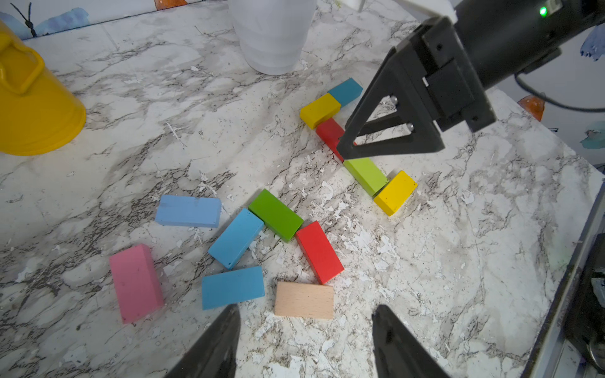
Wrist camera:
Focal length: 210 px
Question: By how much should the gripper move forward to bring its tips level with the bottom yellow block at [391, 197] in metres? Roughly is fine.
Answer: 0.18 m

Question: How far forward along the tool axis does the red block at [318, 249] sit relative to the gripper's fingertips in metres? Roughly is fine.
Answer: 0.12 m

Question: Looking at this frame, should the TCP go left to align with the red block at [318, 249]? Answer yes or no.
Answer: No

Question: For the TCP to reach the top yellow block at [318, 112], what translation is needed in the TCP frame in metres? Roughly is fine.
Answer: Right by 0.02 m, then up by 0.05 m, then forward by 0.27 m

Question: How much farther forward along the approach axis is the blue block at [234, 286] than the fingertips in metres? Roughly is fine.
Answer: 0.08 m

